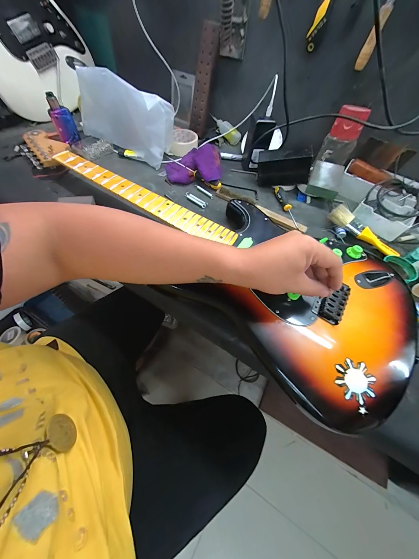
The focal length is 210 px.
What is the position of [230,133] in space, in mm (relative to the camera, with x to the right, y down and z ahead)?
(67, -463, 634)

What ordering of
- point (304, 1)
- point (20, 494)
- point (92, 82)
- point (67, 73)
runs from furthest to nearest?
point (67, 73) → point (92, 82) → point (304, 1) → point (20, 494)

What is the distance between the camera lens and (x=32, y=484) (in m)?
0.208

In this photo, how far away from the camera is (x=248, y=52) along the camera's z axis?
49.5cm

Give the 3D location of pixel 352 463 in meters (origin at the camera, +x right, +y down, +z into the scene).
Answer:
(0.568, 0.727, 0.870)

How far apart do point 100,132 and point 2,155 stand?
267 mm

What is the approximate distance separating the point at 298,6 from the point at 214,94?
0.815ft

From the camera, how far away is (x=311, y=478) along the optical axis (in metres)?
0.704

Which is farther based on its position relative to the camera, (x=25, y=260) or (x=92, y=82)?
(x=92, y=82)

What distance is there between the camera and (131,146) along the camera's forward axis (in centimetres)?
57.4

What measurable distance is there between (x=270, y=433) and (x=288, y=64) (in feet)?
4.007

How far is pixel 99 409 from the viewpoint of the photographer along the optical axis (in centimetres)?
33.1

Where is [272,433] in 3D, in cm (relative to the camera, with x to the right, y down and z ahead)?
(26.2, 63.7, 89.9)

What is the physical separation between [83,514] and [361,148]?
84.1 cm

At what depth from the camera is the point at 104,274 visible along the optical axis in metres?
0.276

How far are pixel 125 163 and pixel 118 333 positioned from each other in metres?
0.470

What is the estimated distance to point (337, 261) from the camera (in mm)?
257

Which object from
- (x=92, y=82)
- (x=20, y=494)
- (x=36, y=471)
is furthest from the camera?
(x=92, y=82)

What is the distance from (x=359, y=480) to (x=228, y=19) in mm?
1537

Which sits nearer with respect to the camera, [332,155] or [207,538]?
[332,155]

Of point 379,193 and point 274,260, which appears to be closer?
point 274,260

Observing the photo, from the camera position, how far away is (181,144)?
0.582 metres

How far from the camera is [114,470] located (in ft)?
0.943
